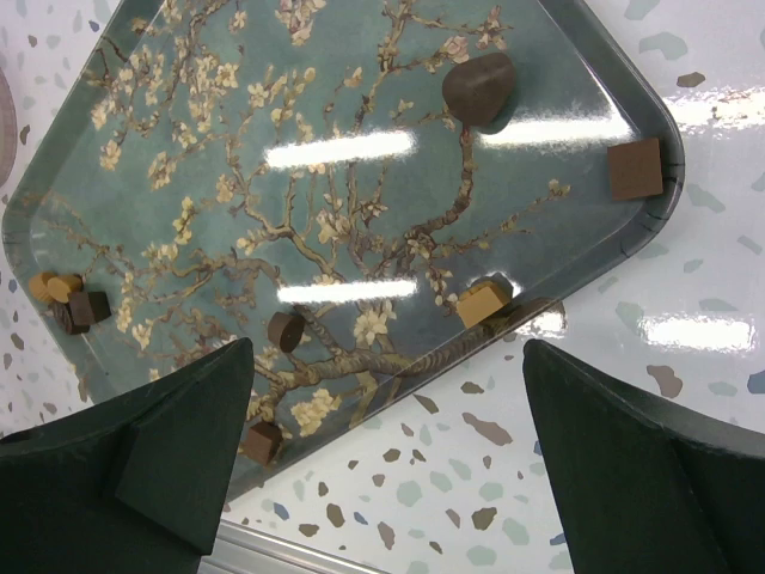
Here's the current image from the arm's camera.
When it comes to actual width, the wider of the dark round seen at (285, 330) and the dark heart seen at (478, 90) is the dark heart.
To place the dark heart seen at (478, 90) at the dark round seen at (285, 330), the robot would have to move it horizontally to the left in the image.
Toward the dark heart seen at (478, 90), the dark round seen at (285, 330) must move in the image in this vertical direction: up.
